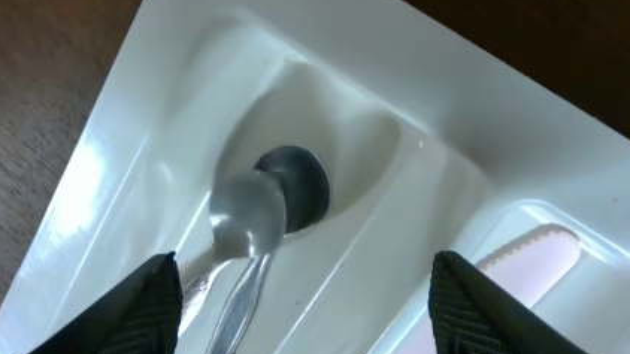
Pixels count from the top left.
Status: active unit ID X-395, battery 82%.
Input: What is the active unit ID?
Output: X-395
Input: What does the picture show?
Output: It shows a robot's gripper above a white divided tray holding metal spoons and a pale pink serrated item.
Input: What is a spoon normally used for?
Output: It is used for eating, stirring or scooping food.
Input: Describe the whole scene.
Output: A white cutlery tray with separate compartments sits on a dark brown surface. Two metal spoons lie together in one compartment, and a pale pink object with a serrated edge is in another. Two black gripper fingers reach in from the bottom of the view.
Input: From where this photo was taken, how far away is the metal utensil near [256, 217], in millimeters? Reply in plain English.
Output: From where the picture was taken, the metal utensil near [256, 217] is about 140 millimeters away.
